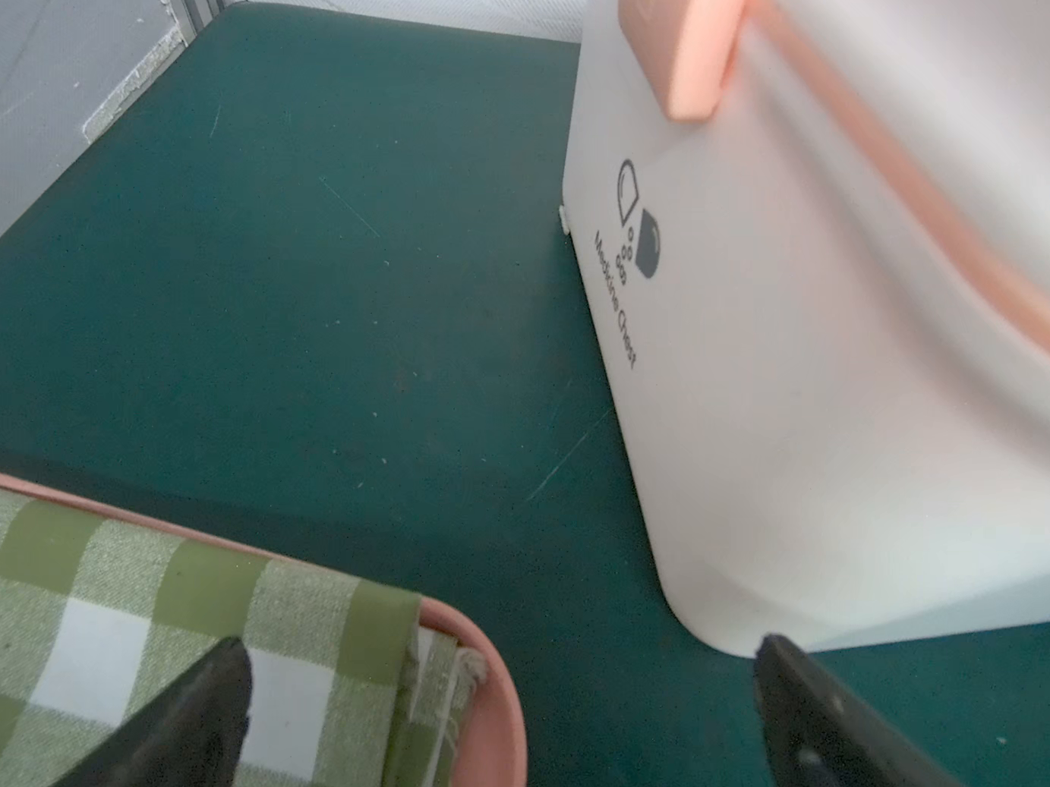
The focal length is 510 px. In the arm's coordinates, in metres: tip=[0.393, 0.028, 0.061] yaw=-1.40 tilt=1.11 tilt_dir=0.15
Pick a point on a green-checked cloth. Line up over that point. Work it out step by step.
Green-checked cloth: pixel (47, 615)
Where the gripper would land: (495, 704)
Error right in the image ≈ -0.118 m
Error up in the image ≈ 0.018 m
Image right, in the arm's axes = (cos(yaw), sin(yaw)) = (cos(-1.40), sin(-1.40)) = (0.170, -0.985)
Image up, in the arm's axes = (-sin(yaw), cos(yaw)) = (0.985, 0.170)
Move = error right · image right + error up · image up = -0.118 · (0.170, -0.985) + 0.018 · (0.985, 0.170) = (-0.002, 0.119) m
Goal = tip + move = (0.393, 0.028) + (-0.002, 0.119) = (0.391, 0.147) m
Distance to move = √((-0.002)² + 0.119²) = 0.119 m
Lined up already (within 0.02 m)? 0.119 ≥ 0.02, so no
